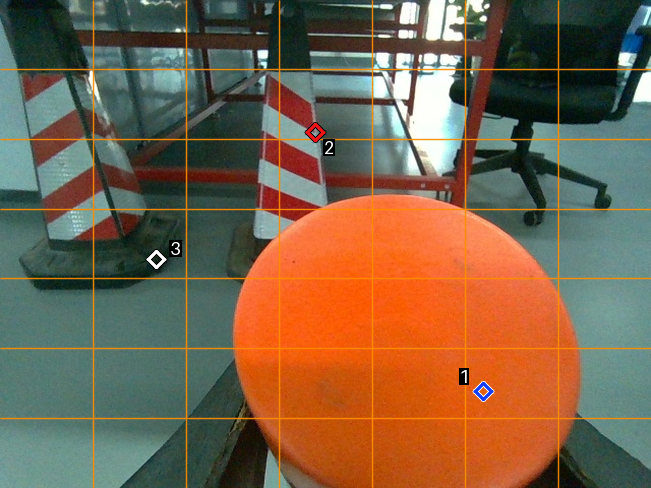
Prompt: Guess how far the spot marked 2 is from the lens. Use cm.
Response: 102.9 cm.

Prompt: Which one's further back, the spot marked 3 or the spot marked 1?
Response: The spot marked 3.

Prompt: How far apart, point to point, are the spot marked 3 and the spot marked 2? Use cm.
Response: 54.5 cm.

